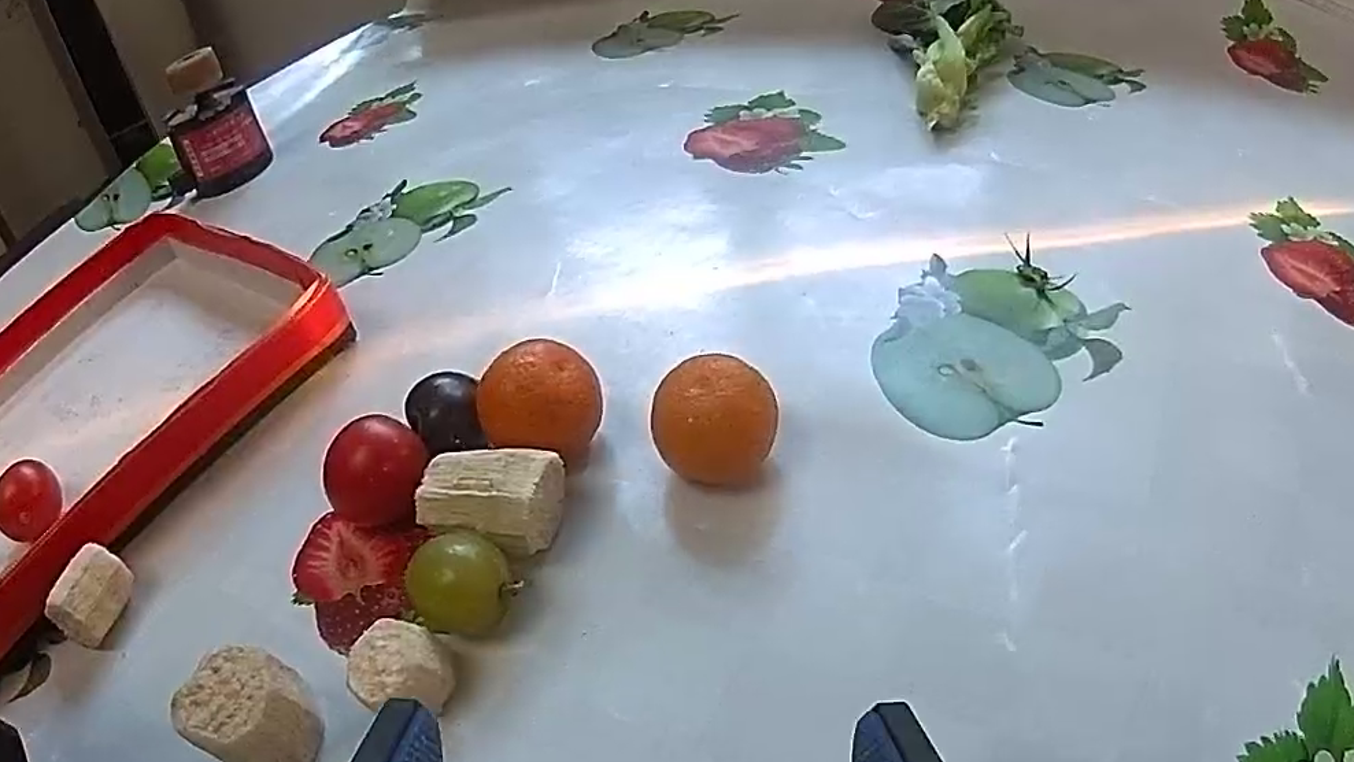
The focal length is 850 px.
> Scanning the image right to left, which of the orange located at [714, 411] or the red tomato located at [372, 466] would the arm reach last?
the red tomato
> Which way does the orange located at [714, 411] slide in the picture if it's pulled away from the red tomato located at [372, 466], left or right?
right
